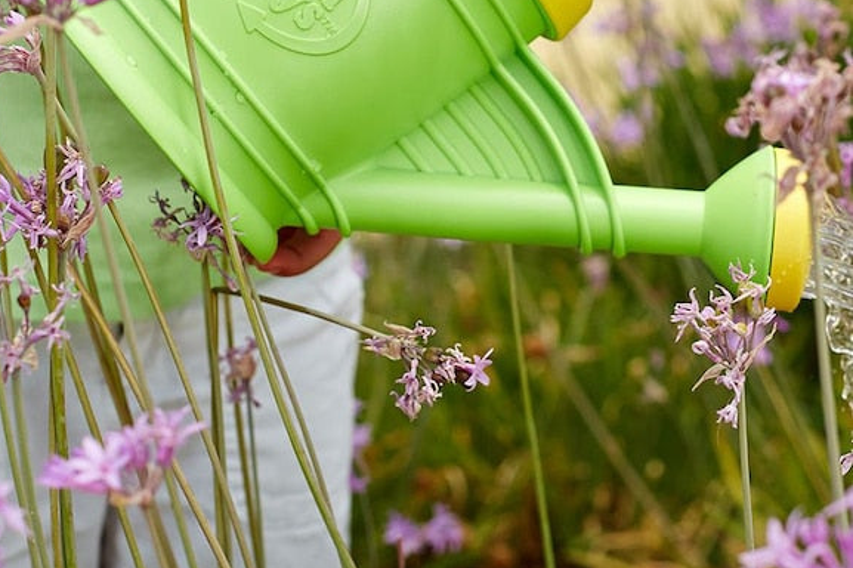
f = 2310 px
In camera coordinates, the watering can spout has a depth of 606 mm.
From where the picture was taken, the spot at pixel <349, 11> is about 612 mm away.
Measured from the camera, the spot at pixel <469, 176> is 627 mm away.
The spot at pixel <470, 9> and the watering can spout near <609, 219> sit about 67 mm from each other.
The spot at pixel <470, 9> appears at a camera distance of 616 mm.
